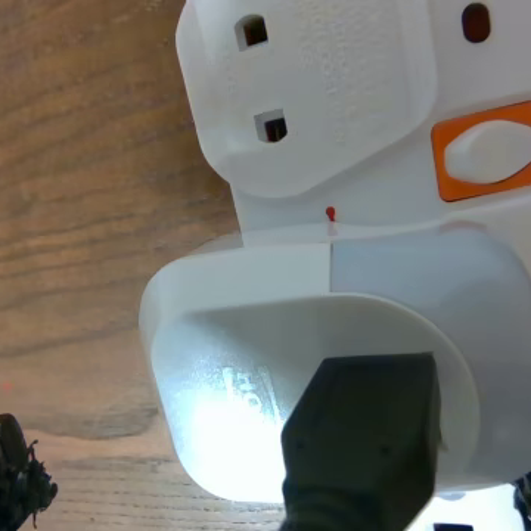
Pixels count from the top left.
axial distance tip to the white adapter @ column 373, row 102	2 cm.
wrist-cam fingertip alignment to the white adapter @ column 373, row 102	2 cm right; 6 cm up.
